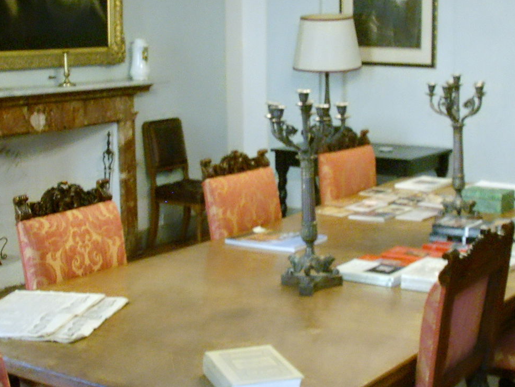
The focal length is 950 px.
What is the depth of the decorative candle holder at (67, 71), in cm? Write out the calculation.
Edges: (63, 52), (71, 86)
Actual span ≈ 22.4 cm
Span in the image = sqrt((71 - 63)^2 + (86 - 52)^2) = 35 px
Depth = focal length * actual span / span in the image = 950 * 22.4 / 35 = 608.0 cm
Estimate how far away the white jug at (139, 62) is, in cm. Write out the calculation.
Edges: (142, 38), (138, 80)
Actual span ≈ 29.6 cm
Span in the image = sqrt((142 - 138)^2 + (80 - 38)^2) = 42 px
Depth = focal length * actual span / span in the image = 950 * 29.6 / 42 = 669.5 cm
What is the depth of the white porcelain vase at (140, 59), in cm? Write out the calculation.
Edges: (139, 38), (139, 81)
Actual span ≈ 30.0 cm
Span in the image = 81 - 38 = 43 px
Depth = focal length * actual span / span in the image = 950 * 30.0 / 43 = 662.8 cm
